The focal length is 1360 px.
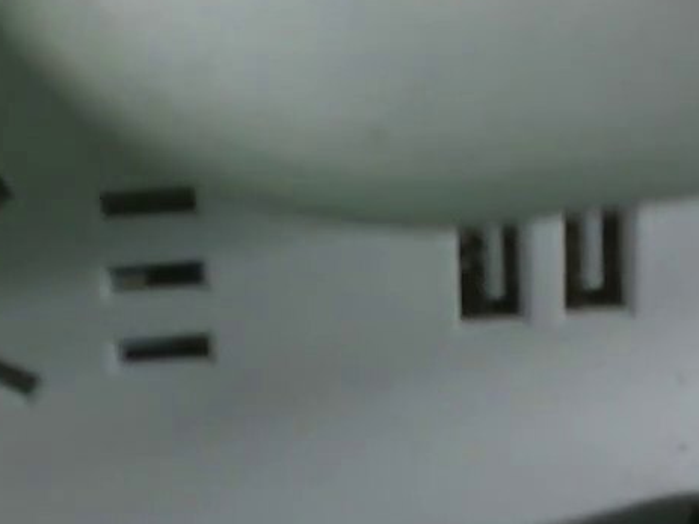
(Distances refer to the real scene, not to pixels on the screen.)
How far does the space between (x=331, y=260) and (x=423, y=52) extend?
0.026m

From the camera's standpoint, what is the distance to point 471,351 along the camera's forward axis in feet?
0.369

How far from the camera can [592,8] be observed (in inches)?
3.73

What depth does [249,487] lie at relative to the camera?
114 mm

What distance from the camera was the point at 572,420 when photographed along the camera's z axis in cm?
11.6

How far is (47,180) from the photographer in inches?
4.10

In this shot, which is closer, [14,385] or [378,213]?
[378,213]

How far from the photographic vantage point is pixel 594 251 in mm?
112

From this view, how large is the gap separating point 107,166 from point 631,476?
52mm

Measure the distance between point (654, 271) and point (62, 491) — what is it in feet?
0.171

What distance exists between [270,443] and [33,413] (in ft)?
0.065

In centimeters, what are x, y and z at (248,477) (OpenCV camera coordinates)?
(-0.9, 1.8, 11.4)

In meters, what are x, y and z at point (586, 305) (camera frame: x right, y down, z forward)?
(0.019, 0.004, 0.113)

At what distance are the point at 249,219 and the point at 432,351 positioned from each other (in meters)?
0.019

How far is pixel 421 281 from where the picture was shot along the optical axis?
0.110 m

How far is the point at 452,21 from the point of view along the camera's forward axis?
0.093m

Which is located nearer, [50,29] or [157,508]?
[50,29]

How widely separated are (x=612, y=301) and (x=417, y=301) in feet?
0.053

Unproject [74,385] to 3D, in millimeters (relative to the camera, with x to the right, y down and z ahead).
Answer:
(-22, 10, 110)

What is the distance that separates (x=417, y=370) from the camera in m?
0.113

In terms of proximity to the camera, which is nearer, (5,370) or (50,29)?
(50,29)
